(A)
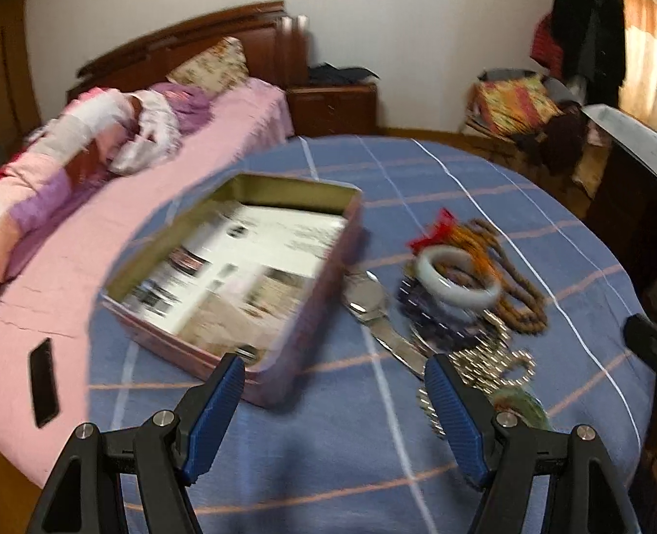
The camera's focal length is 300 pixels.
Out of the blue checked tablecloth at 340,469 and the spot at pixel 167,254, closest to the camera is the blue checked tablecloth at 340,469.
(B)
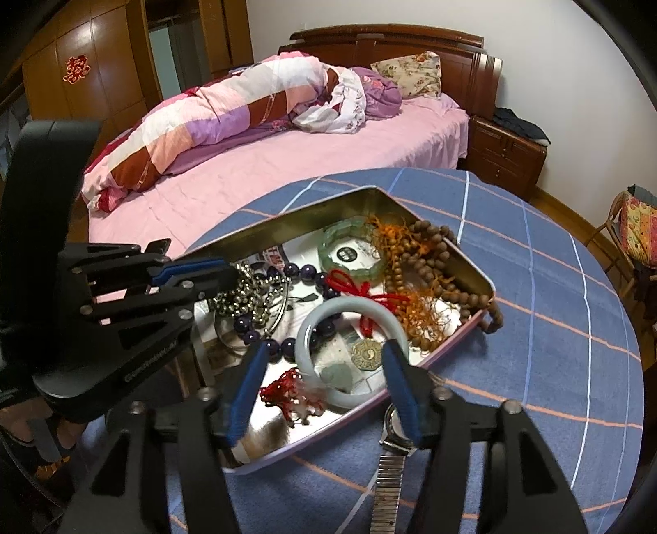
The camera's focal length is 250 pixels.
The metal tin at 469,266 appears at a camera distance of 156 mm.
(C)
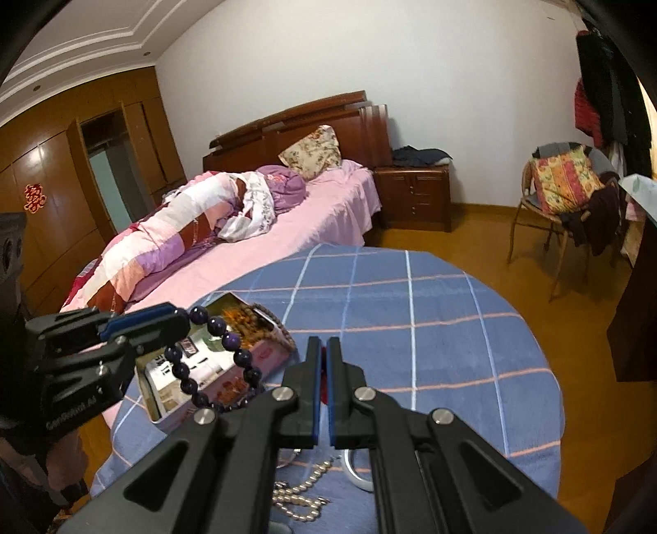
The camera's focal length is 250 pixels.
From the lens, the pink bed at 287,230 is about 1070 mm away.
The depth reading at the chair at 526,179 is 949 mm.
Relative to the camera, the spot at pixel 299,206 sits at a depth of 1317 mm.
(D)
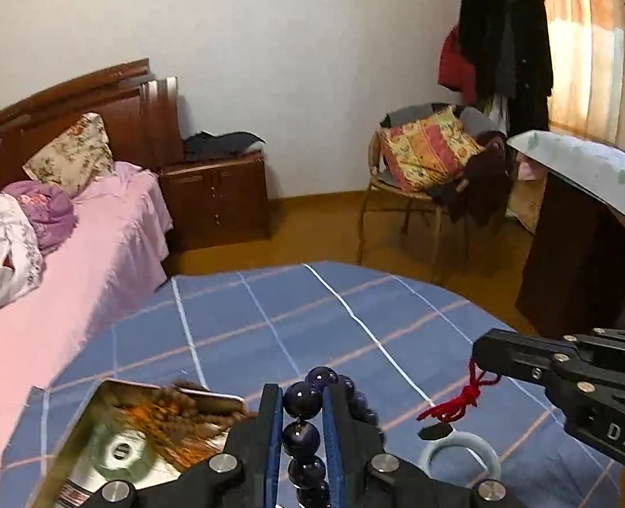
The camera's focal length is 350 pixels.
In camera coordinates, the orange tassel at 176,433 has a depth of 243 mm.
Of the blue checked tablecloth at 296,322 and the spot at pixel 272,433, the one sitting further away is the blue checked tablecloth at 296,322.
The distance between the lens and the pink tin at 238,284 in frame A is 246 mm.
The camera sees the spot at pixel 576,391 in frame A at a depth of 153 mm.
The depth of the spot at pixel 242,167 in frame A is 401 mm.
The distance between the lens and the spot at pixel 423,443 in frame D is 259 mm.
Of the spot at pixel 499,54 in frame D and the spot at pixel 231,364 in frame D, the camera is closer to the spot at pixel 231,364 in frame D.
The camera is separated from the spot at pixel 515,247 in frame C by 1277 mm.
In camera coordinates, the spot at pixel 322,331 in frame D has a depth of 384 mm.
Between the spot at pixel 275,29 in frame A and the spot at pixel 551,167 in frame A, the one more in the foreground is the spot at pixel 551,167 in frame A.
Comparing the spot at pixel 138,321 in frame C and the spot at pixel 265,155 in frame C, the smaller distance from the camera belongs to the spot at pixel 138,321 in frame C.
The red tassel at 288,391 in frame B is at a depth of 144 mm.
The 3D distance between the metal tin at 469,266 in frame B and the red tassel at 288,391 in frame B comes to 148 mm.
